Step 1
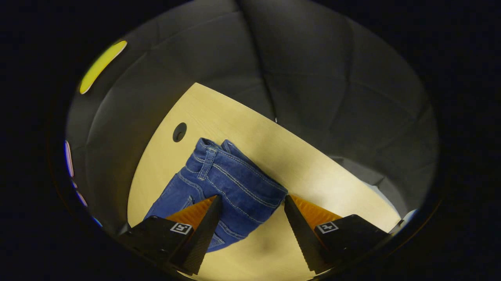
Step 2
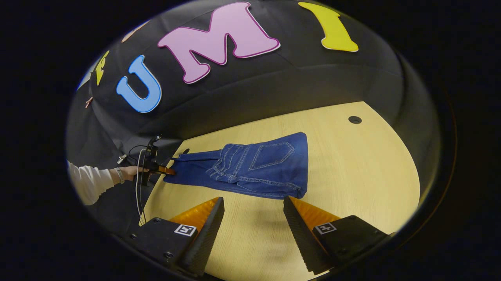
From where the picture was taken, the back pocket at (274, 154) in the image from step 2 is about 36.2 centimetres away.
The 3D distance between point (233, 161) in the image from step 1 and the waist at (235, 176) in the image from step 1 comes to 2.3 centimetres.
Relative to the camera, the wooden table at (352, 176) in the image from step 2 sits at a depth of 22.6 centimetres.
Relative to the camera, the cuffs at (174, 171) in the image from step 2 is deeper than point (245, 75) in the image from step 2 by 16.8 centimetres.
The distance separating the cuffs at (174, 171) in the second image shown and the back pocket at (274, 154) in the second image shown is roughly 51.4 centimetres.
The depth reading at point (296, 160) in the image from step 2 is 30.6 centimetres.
